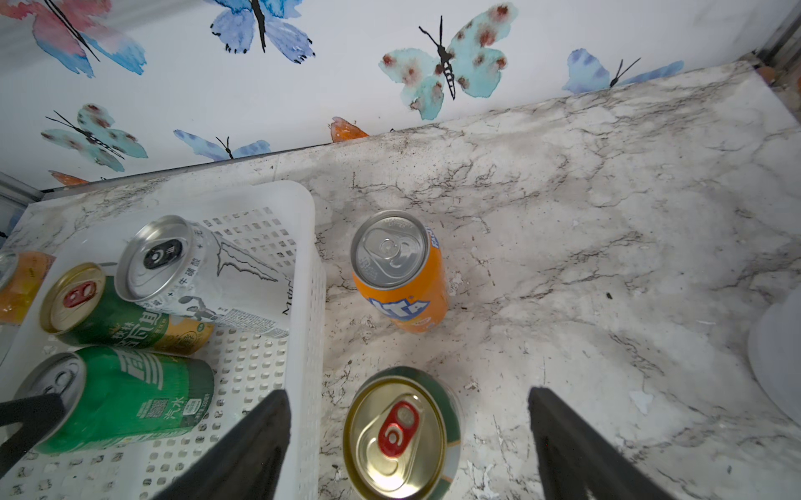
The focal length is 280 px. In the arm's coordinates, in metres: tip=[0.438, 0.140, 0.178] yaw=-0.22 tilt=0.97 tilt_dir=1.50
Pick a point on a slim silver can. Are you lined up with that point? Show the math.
Slim silver can: pixel (185, 273)
Where the gripper would land if it went straight down: (426, 409)
Gap right in the image ≈ -0.138 m
Gap up in the image ≈ 0.064 m
Image right, in the arm's axes = (cos(yaw), sin(yaw)) = (cos(-0.22), sin(-0.22)) = (0.976, -0.218)
Image up, in the arm's axes = (-sin(yaw), cos(yaw)) = (0.218, 0.976)
Move = gap right × image right + gap up × image up = -0.138 × (0.976, -0.218) + 0.064 × (0.218, 0.976) = (-0.121, 0.093) m
Target = tip + move = (0.438, 0.140) + (-0.121, 0.093) = (0.317, 0.233) m
Length of the move = √((-0.121)² + 0.093²) = 0.153 m
Lined up (within 0.02 m)? 0.153 ≥ 0.02, so no
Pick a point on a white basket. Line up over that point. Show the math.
White basket: pixel (263, 216)
Where the gripper would land if it went straight down: (426, 409)
Gap right in the image ≈ -0.150 m
Gap up in the image ≈ 0.146 m
Image right, in the arm's axes = (cos(yaw), sin(yaw)) = (cos(-0.22), sin(-0.22)) = (0.976, -0.218)
Image up, in the arm's axes = (-sin(yaw), cos(yaw)) = (0.218, 0.976)
Move = gap right × image right + gap up × image up = -0.150 × (0.976, -0.218) + 0.146 × (0.218, 0.976) = (-0.115, 0.175) m
Target = tip + move = (0.438, 0.140) + (-0.115, 0.175) = (0.323, 0.315) m
Length of the move = √((-0.115)² + 0.175²) = 0.209 m
Lined up before the move (within 0.02 m)? 0.209 ≥ 0.02, so no
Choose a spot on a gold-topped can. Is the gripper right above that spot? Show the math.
Gold-topped can: pixel (84, 313)
Where the gripper would land if it went straight down: (426, 409)
Gap right in the image ≈ -0.254 m
Gap up in the image ≈ 0.056 m
Image right, in the arm's axes = (cos(yaw), sin(yaw)) = (cos(-0.22), sin(-0.22)) = (0.976, -0.218)
Image up, in the arm's axes = (-sin(yaw), cos(yaw)) = (0.218, 0.976)
Move = gap right × image right + gap up × image up = -0.254 × (0.976, -0.218) + 0.056 × (0.218, 0.976) = (-0.236, 0.110) m
Target = tip + move = (0.438, 0.140) + (-0.236, 0.110) = (0.202, 0.250) m
Length of the move = √((-0.236)² + 0.110²) = 0.260 m
Lined up (within 0.02 m)? 0.260 ≥ 0.02, so no
